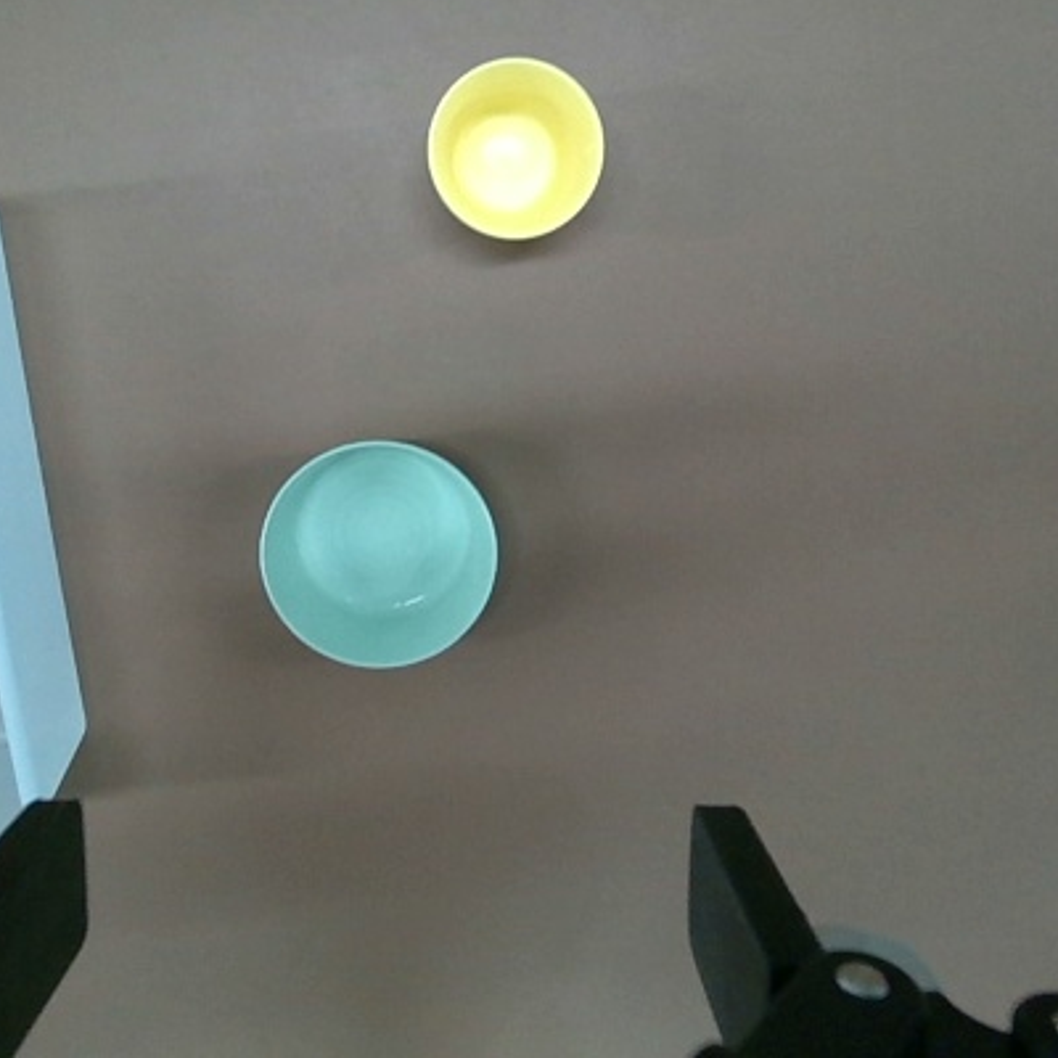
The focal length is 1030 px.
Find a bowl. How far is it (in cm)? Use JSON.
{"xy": [382, 554], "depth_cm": 56.4}
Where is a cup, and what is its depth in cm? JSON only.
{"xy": [517, 149], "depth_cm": 52.4}
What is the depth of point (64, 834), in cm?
14.3
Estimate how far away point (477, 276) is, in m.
0.54
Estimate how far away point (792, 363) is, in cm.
55.4
